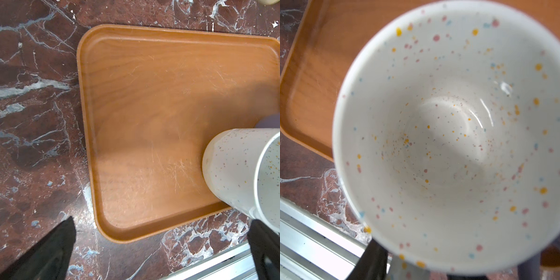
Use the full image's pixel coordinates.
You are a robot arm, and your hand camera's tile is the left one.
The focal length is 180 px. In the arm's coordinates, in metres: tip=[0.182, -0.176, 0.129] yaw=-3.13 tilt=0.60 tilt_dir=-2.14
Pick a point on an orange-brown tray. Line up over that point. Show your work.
Orange-brown tray: pixel (169, 107)
Going straight down, the gripper lands at: (122, 178)
Error right in the picture ≈ 0.059 m
Error up in the picture ≈ 0.078 m
Picture right, in the arm's axes = (cos(yaw), sin(yaw)) = (cos(-3.13), sin(-3.13)) = (-1.000, -0.012)
Picture up, in the arm's axes = (-sin(yaw), cos(yaw)) = (0.012, -1.000)
Move = error right × picture right + error up × picture up = 0.059 × (-1.000, -0.012) + 0.078 × (0.012, -1.000) = (-0.058, -0.079) m
New position = tip + move = (0.182, -0.176) + (-0.058, -0.079) = (0.124, -0.255) m
Length of the move = √((-0.058)² + (-0.079)²) = 0.098 m
Lined up to begin with (within 0.02 m)? 0.098 ≥ 0.02, so no
